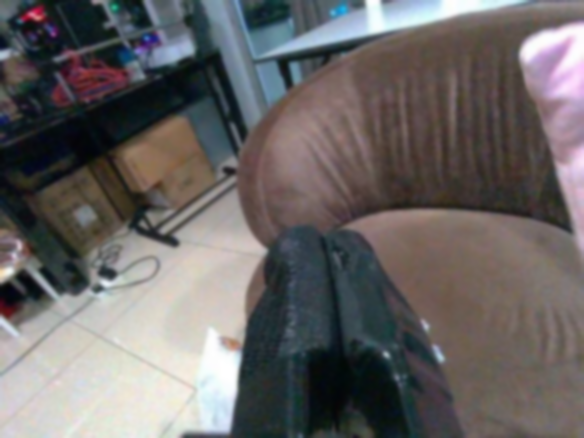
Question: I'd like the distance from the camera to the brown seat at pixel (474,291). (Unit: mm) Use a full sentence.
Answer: Seen from the camera, the brown seat at pixel (474,291) lies at a depth of 568 millimetres.

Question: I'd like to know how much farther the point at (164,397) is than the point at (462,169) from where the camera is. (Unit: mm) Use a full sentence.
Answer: The depth gap between the point at (462,169) and the farther point at (164,397) is 315 millimetres.

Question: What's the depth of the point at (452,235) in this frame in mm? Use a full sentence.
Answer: The range from the camera to the point at (452,235) is 703 millimetres.

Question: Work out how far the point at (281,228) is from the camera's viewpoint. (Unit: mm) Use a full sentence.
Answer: The camera sees the point at (281,228) at a depth of 799 millimetres.

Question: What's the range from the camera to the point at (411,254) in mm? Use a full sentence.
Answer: Seen from the camera, the point at (411,254) lies at a depth of 682 millimetres.

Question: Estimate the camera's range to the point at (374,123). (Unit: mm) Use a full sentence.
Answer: From the viewpoint of this photo, the point at (374,123) is 797 millimetres away.

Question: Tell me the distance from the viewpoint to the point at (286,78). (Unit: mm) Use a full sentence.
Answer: From the viewpoint of this photo, the point at (286,78) is 1151 millimetres away.

